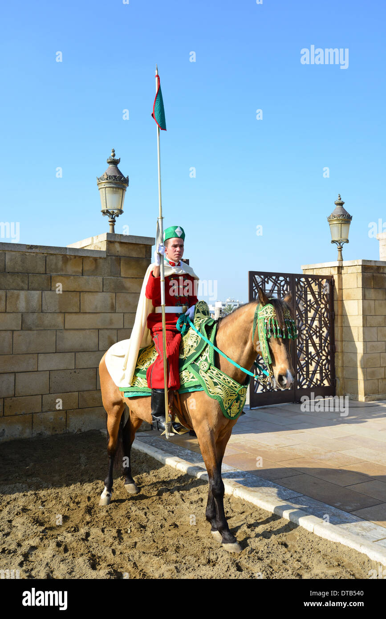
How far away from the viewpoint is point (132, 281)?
7102 mm

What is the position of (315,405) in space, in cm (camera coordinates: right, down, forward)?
(259, 201, 911)

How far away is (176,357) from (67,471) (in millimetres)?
2464

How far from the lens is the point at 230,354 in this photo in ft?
11.3

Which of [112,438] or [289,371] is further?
[112,438]

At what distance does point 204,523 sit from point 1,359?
12.5 feet

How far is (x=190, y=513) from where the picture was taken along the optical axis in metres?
3.97

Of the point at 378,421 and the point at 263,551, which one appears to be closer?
the point at 263,551

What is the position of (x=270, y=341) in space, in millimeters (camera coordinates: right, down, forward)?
(561, 234, 3133)

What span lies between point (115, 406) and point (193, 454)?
1.66 m

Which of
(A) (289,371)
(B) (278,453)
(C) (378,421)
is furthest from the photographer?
(C) (378,421)

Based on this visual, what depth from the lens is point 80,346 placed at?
21.8ft

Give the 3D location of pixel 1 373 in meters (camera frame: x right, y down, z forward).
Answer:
(-2.68, 0.90, 6.05)

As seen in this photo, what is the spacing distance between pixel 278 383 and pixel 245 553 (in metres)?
1.31

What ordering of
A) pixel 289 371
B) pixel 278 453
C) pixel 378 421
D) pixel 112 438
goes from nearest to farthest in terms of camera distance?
1. pixel 289 371
2. pixel 112 438
3. pixel 278 453
4. pixel 378 421

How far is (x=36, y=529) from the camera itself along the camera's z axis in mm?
3607

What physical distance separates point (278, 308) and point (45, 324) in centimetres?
427

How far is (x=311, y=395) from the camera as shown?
9508 mm

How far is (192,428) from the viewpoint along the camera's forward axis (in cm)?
375

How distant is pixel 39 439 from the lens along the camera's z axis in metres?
6.18

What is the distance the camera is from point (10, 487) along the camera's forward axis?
4500mm

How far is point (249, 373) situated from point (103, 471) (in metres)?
2.70

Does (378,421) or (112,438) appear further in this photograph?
(378,421)
